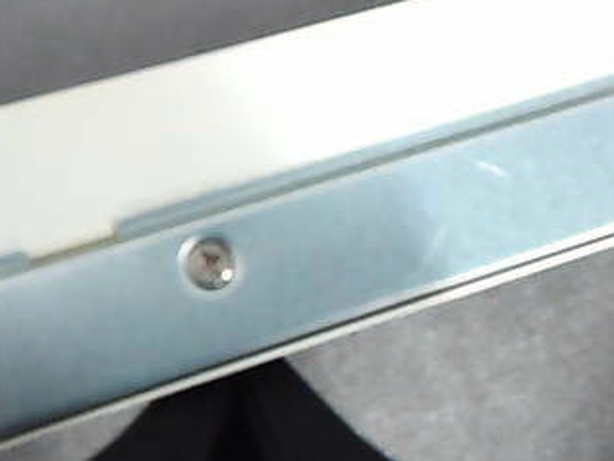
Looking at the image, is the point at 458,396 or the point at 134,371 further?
the point at 458,396

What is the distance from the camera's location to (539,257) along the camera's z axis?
0.364 feet

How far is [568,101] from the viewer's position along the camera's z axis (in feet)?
0.377

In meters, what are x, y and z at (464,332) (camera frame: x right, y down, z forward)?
(0.031, 0.020, 0.181)

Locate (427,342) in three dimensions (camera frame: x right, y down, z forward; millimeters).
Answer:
(24, 22, 178)

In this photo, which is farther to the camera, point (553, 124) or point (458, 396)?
point (458, 396)

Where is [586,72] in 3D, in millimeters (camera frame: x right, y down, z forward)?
(36, -21, 116)

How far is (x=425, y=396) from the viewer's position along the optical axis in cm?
17.7

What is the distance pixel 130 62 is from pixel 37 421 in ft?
0.304

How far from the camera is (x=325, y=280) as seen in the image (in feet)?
0.342

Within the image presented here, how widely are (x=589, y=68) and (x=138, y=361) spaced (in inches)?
2.68

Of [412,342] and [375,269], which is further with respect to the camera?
[412,342]

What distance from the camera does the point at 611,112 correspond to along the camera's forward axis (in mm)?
114

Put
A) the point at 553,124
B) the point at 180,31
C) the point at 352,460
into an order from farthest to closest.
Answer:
the point at 180,31 → the point at 553,124 → the point at 352,460

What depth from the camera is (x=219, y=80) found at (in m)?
0.104

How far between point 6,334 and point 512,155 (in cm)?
6.4

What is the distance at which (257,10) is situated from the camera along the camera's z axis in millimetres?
182

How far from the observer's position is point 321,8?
0.186m

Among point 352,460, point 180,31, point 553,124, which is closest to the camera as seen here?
point 352,460

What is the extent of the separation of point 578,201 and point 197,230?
4.8 cm

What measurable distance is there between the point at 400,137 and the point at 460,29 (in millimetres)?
16

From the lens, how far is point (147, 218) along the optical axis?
10.1 centimetres
